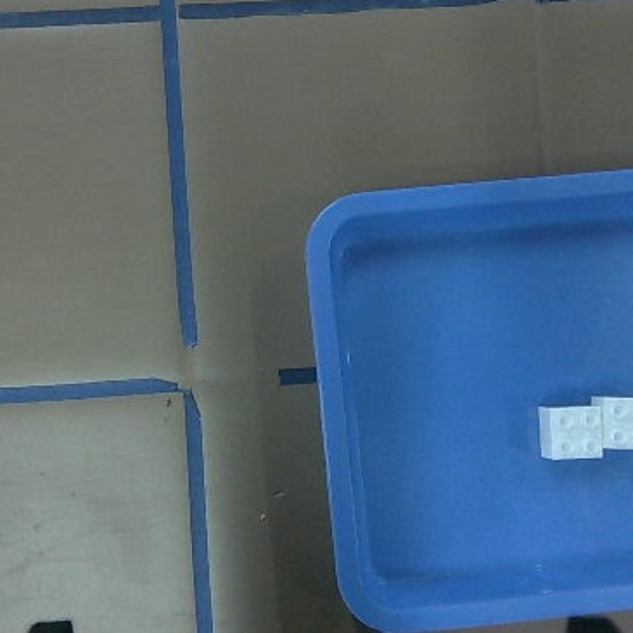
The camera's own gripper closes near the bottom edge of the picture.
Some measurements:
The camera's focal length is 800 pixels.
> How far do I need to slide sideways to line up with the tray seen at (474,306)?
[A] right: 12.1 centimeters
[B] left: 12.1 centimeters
A
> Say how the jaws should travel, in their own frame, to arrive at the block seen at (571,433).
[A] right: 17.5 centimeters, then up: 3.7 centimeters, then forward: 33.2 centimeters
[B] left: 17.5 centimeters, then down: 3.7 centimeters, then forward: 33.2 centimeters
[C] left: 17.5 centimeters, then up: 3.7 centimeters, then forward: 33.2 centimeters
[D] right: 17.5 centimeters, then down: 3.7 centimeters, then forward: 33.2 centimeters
D
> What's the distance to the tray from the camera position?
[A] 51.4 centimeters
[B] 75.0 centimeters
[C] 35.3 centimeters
A
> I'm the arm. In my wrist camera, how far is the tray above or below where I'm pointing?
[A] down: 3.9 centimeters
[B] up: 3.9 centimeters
B
